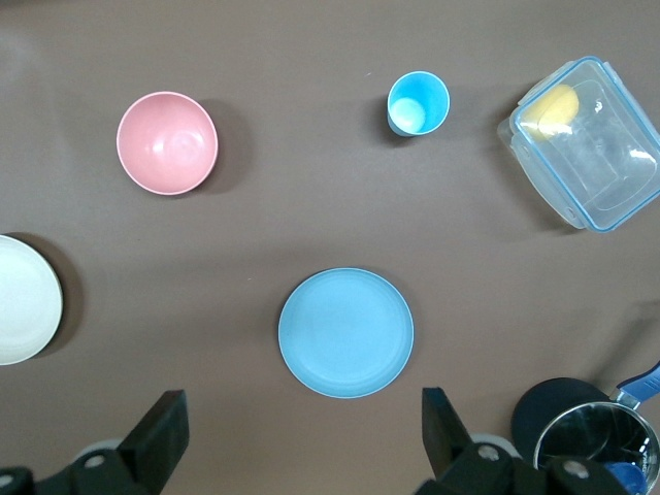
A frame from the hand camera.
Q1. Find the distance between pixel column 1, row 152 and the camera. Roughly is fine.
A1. around 59 centimeters

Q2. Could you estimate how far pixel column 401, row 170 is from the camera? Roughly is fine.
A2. around 59 centimeters

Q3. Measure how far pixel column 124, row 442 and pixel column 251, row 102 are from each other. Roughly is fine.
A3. around 54 centimeters

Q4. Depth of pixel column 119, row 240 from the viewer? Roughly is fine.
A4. around 60 centimeters

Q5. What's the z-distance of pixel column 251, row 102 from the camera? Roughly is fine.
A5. around 58 centimeters

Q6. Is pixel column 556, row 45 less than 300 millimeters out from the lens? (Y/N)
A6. N

